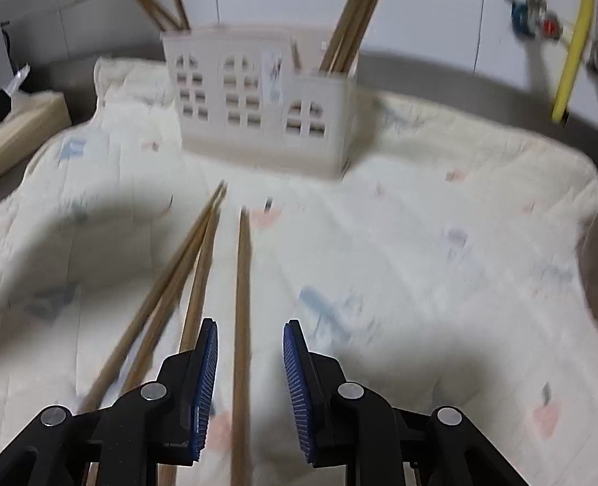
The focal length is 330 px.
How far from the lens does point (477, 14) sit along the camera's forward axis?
27.7 cm

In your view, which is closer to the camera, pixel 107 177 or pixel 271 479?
pixel 271 479

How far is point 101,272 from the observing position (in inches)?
8.92

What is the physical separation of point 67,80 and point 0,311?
1.572ft

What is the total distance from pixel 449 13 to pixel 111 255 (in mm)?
437

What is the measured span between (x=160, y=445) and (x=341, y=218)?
0.25 metres

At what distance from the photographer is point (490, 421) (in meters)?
0.16

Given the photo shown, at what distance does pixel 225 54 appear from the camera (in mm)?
262

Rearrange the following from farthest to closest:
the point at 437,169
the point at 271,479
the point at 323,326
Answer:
the point at 437,169 > the point at 323,326 > the point at 271,479

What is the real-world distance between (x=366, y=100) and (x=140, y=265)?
0.30 meters

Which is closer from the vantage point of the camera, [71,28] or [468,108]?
[468,108]

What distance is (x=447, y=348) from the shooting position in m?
0.20

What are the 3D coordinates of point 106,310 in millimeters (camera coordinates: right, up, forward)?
(-134, -48, 203)

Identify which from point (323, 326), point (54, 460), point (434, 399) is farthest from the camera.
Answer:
point (323, 326)

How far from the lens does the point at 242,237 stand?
260mm

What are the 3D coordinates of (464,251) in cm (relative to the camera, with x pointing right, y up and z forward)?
(14.5, -0.7, 26.4)

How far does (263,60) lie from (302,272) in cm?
18.2

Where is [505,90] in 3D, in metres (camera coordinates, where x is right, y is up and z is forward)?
(0.251, 0.176, 0.307)

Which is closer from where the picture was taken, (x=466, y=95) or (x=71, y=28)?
(x=466, y=95)

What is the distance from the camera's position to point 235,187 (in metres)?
0.32

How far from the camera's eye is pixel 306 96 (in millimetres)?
273

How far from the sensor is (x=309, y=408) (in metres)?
0.08

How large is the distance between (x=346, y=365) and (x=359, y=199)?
0.549ft
